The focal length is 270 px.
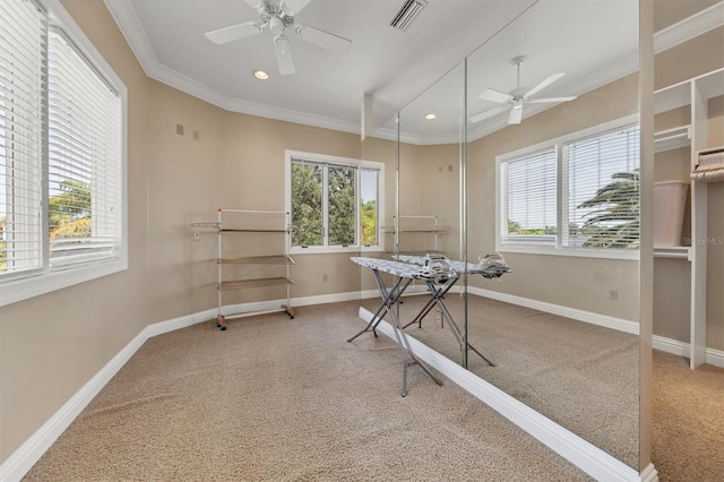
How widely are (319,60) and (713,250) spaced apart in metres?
3.88

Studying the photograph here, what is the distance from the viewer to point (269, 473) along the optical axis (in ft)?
4.09

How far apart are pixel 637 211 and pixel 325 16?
2.52 metres

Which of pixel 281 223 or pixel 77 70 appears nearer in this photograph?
pixel 77 70

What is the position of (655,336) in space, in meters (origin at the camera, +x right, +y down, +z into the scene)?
(2.68, 0.87, 2.47)

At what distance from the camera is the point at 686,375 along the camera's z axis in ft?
6.71

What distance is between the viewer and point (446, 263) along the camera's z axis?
2314mm

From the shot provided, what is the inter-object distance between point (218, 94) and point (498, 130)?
3.32m

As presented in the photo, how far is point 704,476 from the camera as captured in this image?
1216 mm

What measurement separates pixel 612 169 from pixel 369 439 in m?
2.01

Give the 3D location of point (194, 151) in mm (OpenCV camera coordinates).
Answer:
(-2022, -1083, 3266)

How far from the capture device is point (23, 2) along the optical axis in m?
1.35

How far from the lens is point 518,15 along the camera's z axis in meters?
2.08

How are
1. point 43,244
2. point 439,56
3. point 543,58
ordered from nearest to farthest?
point 43,244
point 543,58
point 439,56

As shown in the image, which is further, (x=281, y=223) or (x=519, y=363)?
(x=281, y=223)

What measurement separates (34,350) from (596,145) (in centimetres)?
322

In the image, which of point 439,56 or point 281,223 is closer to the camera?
point 439,56

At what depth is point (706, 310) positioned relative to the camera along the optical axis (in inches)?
87.4

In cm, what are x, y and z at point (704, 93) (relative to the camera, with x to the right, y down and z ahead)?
(272, -117, 216)

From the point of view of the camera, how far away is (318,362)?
2.34 m

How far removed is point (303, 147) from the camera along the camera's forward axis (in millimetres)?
4102

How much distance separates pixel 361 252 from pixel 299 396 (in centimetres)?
268

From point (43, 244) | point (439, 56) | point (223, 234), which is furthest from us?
point (223, 234)
